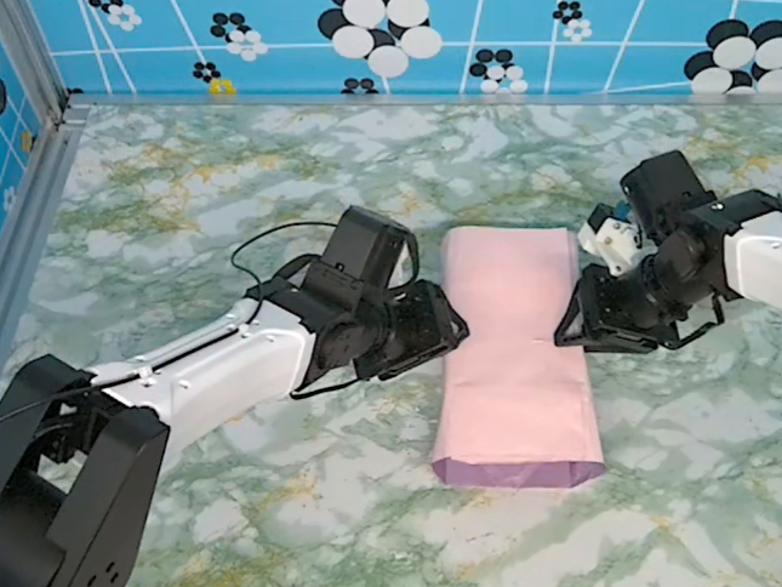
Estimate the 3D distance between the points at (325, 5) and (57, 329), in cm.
51.2
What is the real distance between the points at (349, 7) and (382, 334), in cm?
52.8
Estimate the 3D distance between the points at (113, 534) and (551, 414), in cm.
49.1
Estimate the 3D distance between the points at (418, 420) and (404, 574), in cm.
15.5
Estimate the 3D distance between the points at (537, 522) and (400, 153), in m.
0.497
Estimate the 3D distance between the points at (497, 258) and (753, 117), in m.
0.466
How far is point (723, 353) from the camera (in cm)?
98.5
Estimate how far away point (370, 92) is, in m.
1.264
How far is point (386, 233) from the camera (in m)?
0.740
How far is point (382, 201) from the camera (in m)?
1.126
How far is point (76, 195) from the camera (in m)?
1.129
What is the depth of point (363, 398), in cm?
95.3
